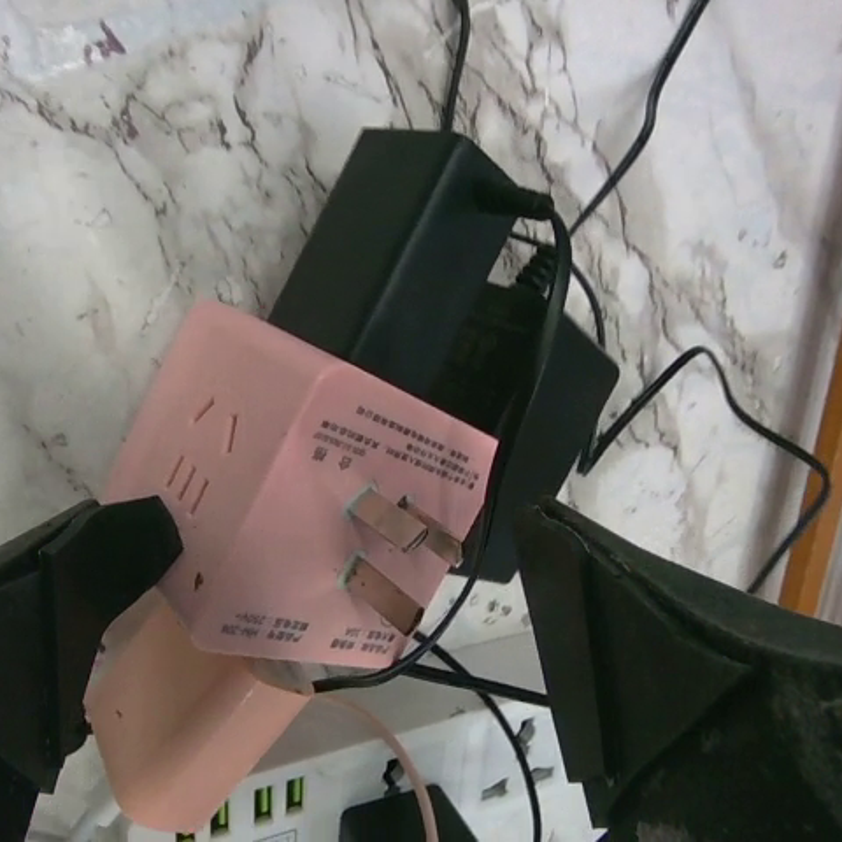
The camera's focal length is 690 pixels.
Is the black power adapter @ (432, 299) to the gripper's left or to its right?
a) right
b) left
a) right
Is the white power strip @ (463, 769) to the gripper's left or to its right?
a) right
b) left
a) right
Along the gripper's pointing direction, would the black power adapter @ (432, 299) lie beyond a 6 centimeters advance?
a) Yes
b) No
b) No
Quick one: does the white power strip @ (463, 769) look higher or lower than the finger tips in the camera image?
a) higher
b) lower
b) lower
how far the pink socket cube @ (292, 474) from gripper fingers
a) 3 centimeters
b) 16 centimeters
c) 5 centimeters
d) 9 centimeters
a) 3 centimeters
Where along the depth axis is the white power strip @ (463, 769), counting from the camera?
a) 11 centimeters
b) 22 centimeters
b) 22 centimeters
